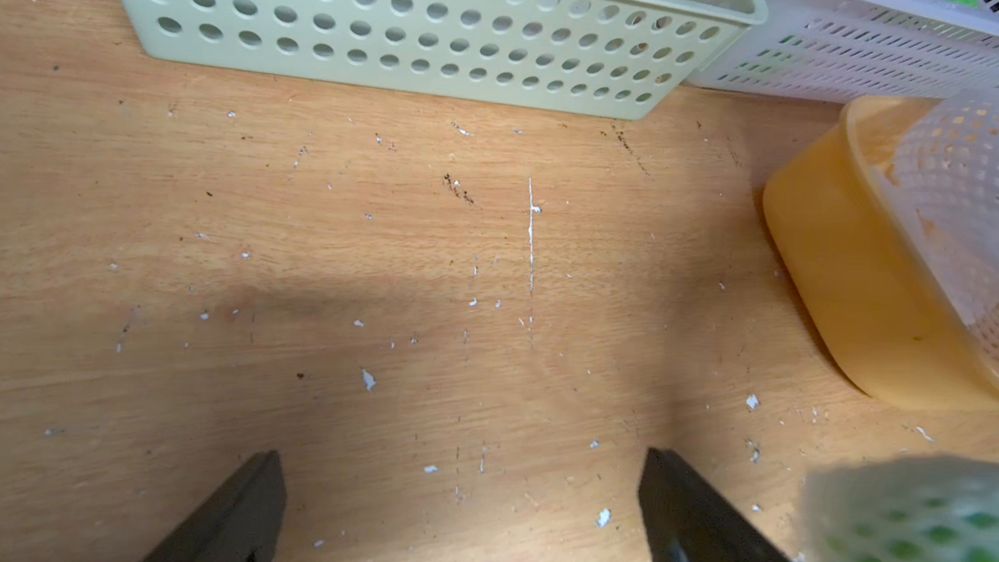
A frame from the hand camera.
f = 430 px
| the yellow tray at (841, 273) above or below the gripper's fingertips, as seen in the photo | Above |
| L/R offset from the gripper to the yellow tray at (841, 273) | Right: 0.202 metres |
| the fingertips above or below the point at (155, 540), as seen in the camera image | Above |
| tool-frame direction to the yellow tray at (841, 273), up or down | Down |
